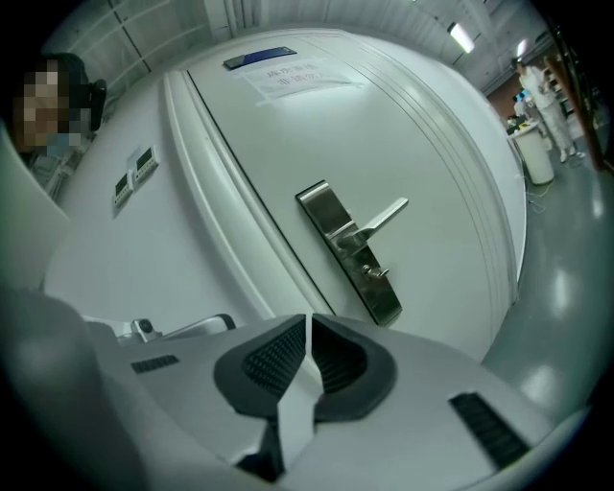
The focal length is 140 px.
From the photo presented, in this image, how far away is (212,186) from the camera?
24.6cm

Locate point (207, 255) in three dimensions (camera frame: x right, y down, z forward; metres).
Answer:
(-0.194, 0.025, 0.249)

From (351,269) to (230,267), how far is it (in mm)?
219

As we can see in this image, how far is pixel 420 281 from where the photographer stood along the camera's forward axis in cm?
29.2

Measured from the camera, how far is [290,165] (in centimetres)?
28.0

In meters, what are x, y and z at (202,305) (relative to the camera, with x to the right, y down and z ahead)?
(-0.209, 0.125, 0.240)

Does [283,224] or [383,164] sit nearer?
[283,224]

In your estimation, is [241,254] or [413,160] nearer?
[241,254]

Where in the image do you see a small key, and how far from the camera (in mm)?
(377, 272), 268 mm

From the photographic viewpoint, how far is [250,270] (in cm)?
23.8

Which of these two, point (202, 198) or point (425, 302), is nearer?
point (202, 198)

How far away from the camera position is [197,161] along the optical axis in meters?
0.243

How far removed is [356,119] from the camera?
31.1 cm

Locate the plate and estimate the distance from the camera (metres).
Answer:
[346, 252], 0.264 metres

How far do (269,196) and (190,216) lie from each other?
6.83 inches

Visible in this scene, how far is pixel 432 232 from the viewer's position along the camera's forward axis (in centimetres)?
30.8

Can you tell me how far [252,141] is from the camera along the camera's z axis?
27.6cm

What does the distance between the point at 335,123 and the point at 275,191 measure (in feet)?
0.799

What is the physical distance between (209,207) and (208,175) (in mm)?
78
